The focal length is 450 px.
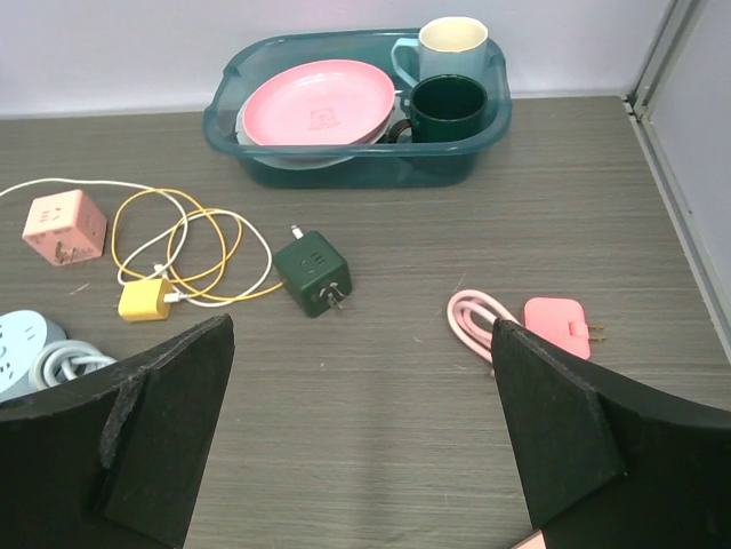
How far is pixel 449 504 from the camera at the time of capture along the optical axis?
355 mm

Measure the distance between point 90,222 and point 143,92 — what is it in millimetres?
299

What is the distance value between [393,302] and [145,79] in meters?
0.551

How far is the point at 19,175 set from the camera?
2.092ft

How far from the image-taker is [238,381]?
0.431 m

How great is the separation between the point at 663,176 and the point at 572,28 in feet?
0.764

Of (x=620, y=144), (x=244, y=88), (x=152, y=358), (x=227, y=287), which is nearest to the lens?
(x=152, y=358)

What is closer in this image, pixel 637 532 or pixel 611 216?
pixel 637 532

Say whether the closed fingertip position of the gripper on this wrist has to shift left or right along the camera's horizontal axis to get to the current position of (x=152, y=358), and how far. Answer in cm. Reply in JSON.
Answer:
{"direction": "left", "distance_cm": 4.7}

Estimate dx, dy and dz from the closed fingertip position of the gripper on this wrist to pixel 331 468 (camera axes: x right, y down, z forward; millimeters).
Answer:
(-27, 147, 229)

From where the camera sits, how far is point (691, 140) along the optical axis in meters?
0.529

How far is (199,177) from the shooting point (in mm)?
599

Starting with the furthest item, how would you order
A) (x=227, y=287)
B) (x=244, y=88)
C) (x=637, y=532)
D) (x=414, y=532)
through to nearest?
(x=244, y=88) > (x=227, y=287) > (x=414, y=532) > (x=637, y=532)

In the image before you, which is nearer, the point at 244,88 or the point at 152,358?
the point at 152,358

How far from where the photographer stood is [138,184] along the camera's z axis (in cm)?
56.5

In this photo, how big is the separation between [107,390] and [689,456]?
94mm

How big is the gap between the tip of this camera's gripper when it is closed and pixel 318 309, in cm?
30.8

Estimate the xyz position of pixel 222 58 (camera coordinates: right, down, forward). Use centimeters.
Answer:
(-21.6, -32.0, 66.0)

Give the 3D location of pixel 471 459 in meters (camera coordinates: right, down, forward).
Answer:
(0.087, 0.155, 0.373)

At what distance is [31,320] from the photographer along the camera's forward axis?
0.455 meters

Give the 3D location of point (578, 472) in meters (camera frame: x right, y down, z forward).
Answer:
(0.041, 0.038, 0.086)

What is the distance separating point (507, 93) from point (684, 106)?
0.765 feet

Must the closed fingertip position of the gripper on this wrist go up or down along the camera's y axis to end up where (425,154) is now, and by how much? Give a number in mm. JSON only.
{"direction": "up", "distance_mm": 143}

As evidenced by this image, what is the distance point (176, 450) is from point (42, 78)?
0.835 m

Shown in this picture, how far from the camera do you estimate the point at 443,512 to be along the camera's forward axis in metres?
0.352

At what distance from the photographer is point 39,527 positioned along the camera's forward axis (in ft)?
0.223
